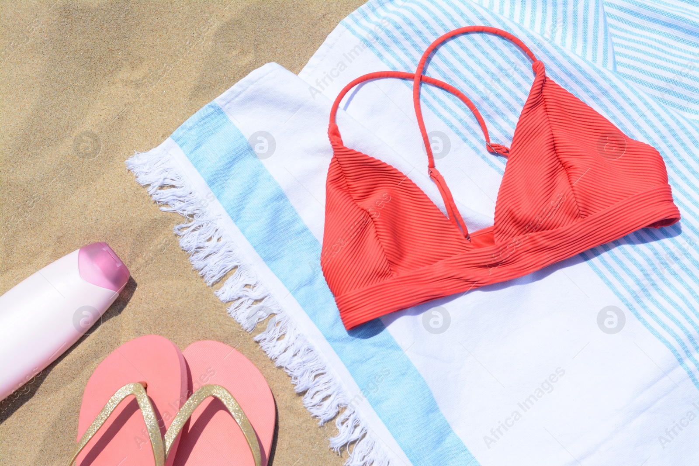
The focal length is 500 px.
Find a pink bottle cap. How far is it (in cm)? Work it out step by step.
Position in the image: (102, 267)
Endpoints: (80, 249), (124, 284)
Size in the image = √((124 − 80)² + (284 − 249)²) = 56 px
Physical size ≈ 5.3 cm
Distance = focal length × physical size / size in the image = 500 × 5.3 / 56 = 47.3 cm
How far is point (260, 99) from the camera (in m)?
0.491
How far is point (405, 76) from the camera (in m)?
0.494
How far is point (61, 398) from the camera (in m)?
0.468
